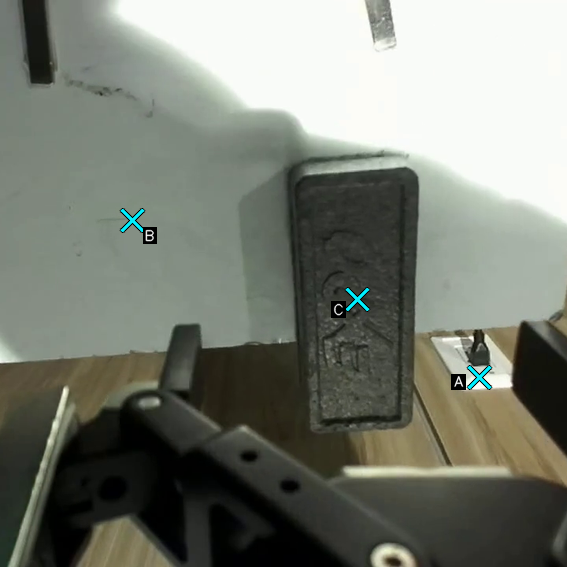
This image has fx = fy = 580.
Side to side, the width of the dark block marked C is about 0.051 meters.
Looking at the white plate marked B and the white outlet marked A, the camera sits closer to the white plate.
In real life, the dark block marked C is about 0.124 meters long.
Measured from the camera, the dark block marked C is 0.247 meters away.
